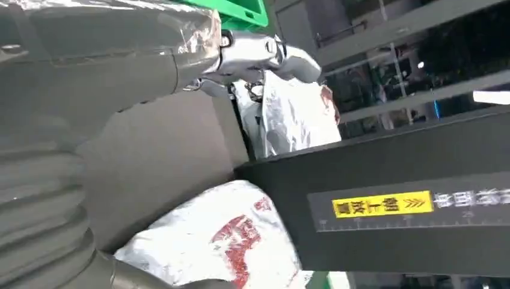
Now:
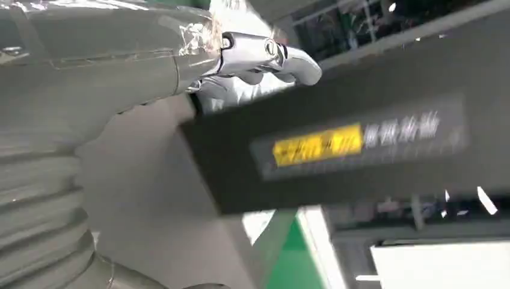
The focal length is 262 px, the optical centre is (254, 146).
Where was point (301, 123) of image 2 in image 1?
[364, 183]
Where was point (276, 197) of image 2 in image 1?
[329, 256]
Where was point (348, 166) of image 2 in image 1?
[414, 232]
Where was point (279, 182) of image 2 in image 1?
[335, 241]
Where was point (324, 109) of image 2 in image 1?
[391, 172]
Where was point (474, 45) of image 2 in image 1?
out of view
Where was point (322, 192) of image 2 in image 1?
[382, 258]
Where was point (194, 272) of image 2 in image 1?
out of view
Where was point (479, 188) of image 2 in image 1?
out of view
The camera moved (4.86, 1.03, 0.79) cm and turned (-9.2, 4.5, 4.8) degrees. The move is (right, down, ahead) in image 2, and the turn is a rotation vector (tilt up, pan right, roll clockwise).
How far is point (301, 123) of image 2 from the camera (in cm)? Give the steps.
In image 1: (364, 183)
Lens distortion: small
Without the rotation = (364, 183) rotated by (9.2, -4.5, -4.8) degrees = (341, 132)
Shift in x = 341 − 301 = 40 px
Pixels from centre = 341 − 254 = 87 px
Depth = (focal length × move right − pixels from centre × move ahead) ÷ shift = (262 × 4.86 − 87 × 0.79) ÷ 40 = (1273.32 − 68.73) ÷ 40 = 1204.59 ÷ 40 = 30.1 cm
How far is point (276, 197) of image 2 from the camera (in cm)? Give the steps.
In image 1: (329, 256)
Lens distortion: small
Without the rotation = (329, 256) rotated by (9.2, -4.5, -4.8) degrees = (311, 202)
Shift in x = 311 − 276 = 35 px
Pixels from centre = 311 − 254 = 57 px
Depth = (focal length × move right − pixels from centre × move ahead) ÷ shift = (262 × 4.86 − 57 × 0.79) ÷ 35 = (1273.32 − 45.03) ÷ 35 = 1228.29 ÷ 35 = 35.1 cm
